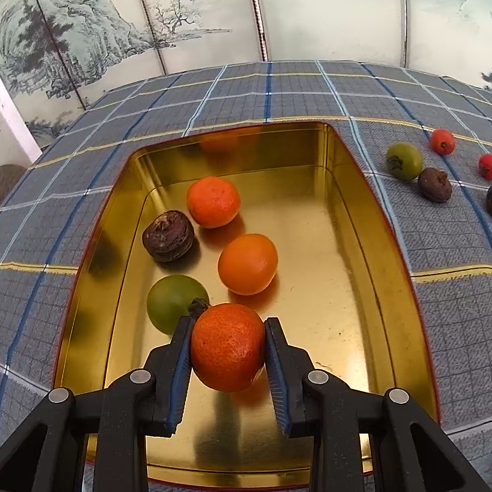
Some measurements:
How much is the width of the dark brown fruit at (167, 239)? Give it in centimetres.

3.8 cm

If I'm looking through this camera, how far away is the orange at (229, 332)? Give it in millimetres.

101 mm

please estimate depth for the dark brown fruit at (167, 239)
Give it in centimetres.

18.9 cm

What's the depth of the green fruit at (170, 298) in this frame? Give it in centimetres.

14.5 cm

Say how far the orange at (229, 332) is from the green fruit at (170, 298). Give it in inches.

2.1 in

